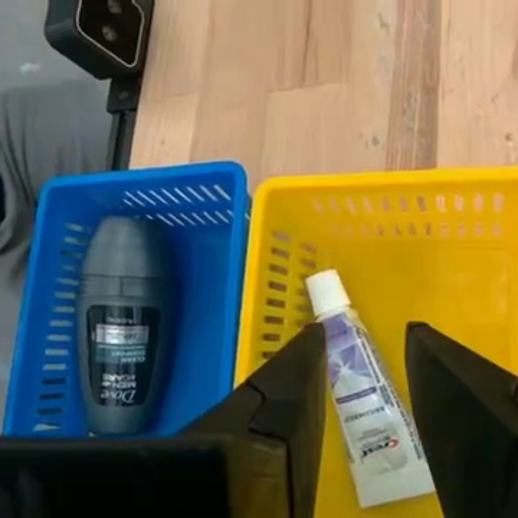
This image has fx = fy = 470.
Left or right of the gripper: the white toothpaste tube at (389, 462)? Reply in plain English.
Measured against the claw, the white toothpaste tube at (389, 462) lies right.

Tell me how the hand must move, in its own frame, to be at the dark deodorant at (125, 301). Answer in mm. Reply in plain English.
The fingertips will meet the dark deodorant at (125, 301) after a gripper-frame move of 101 millimeters to the left, 37 millimeters down and 101 millimeters forward.

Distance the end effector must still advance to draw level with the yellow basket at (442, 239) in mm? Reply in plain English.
Ignoring sideways offset, the yellow basket at (442, 239) is ahead of the fingertips along the gripper's pointing direction by 97 millimeters.

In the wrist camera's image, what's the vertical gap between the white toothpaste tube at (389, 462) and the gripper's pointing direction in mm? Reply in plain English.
Aligning the fingers with the white toothpaste tube at (389, 462), as seen in the wrist camera, takes a vertical move of 88 millimeters down.

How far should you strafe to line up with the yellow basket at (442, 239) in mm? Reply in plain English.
The left/right displacement of the yellow basket at (442, 239) relative to the tool tip is 42 millimeters to the right.

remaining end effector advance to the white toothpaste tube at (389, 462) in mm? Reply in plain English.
Along where the gripper points, the separation between its tips and the white toothpaste tube at (389, 462) is 55 millimeters.

